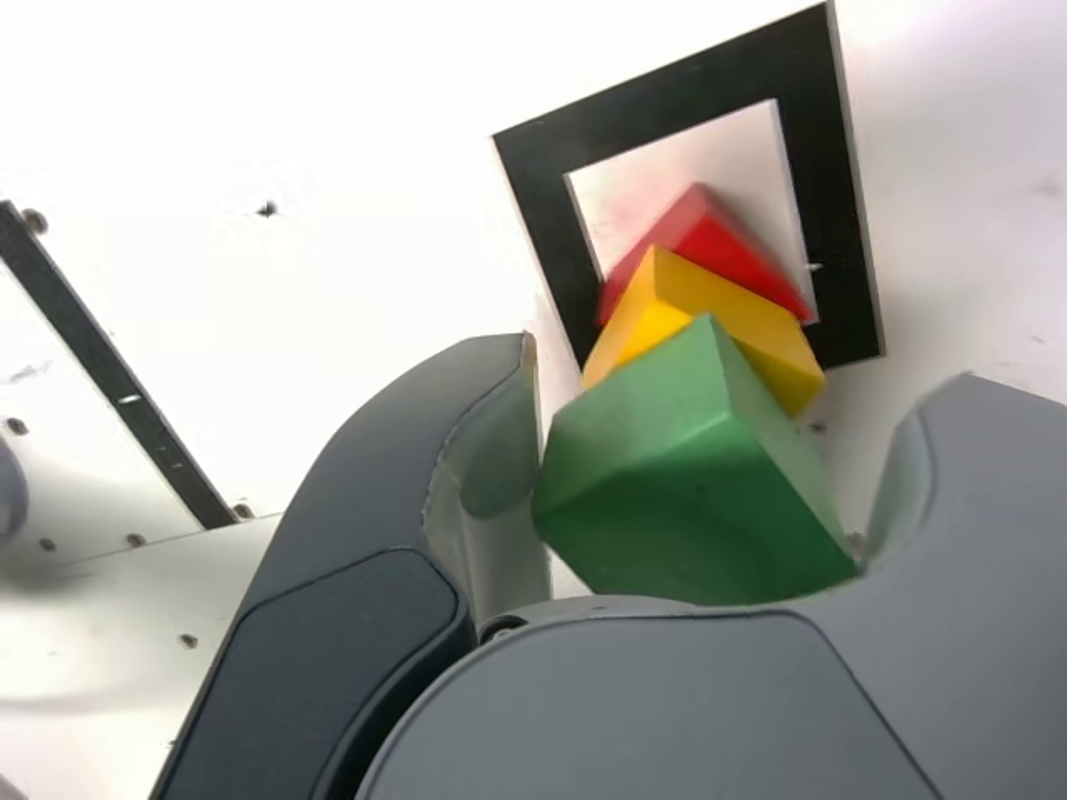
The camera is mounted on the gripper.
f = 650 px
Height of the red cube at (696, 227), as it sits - 41 mm
